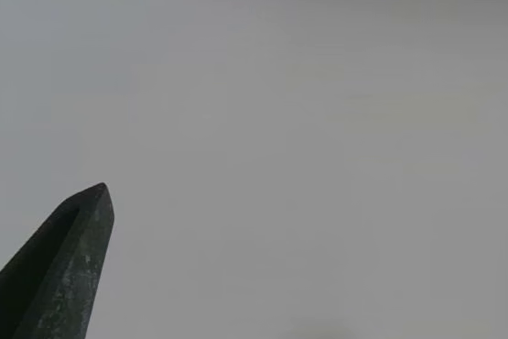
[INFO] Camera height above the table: 173 mm
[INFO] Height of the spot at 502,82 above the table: 0 mm
